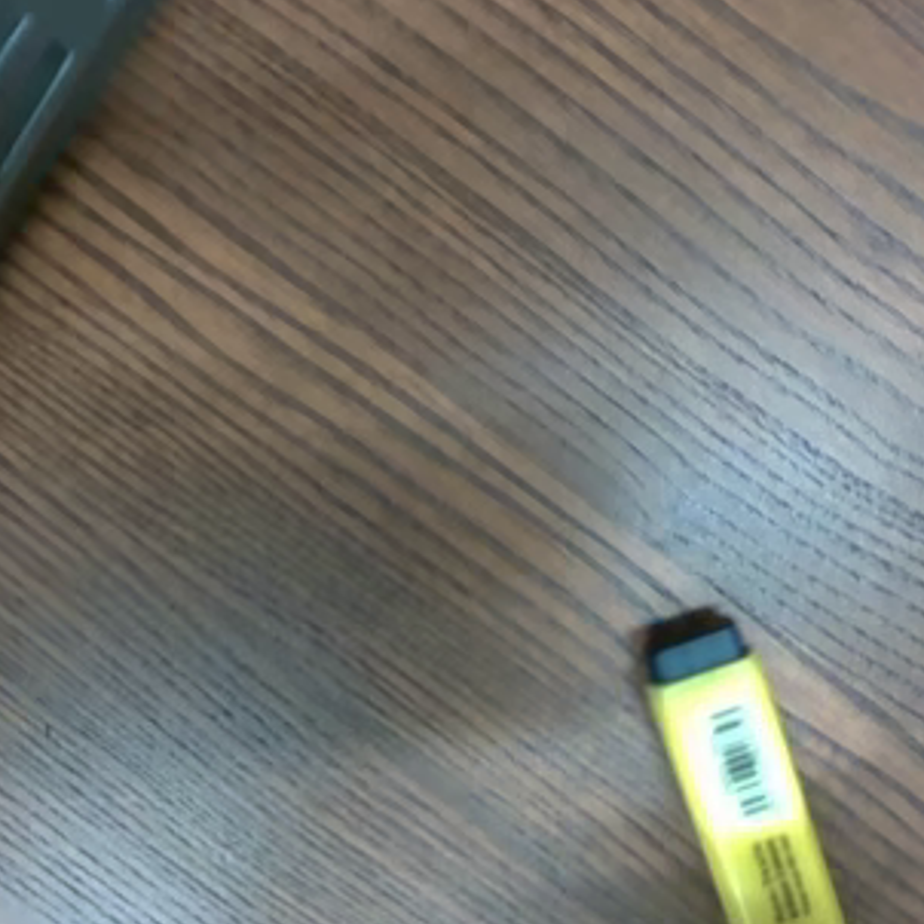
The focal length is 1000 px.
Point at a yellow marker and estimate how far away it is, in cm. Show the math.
Location: (717, 714)
Edges: (702, 842), (806, 808)
Size in the image = sqrt((806 - 702)**2 + (842 - 808)**2) = 109 px
Actual size ~ 2.4 cm
Depth = focal length * actual size / size in the image = 1000 * 2.4 / 109 = 22.0 cm
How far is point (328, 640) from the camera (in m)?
0.232
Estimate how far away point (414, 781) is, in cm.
23.6
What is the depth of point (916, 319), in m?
0.224
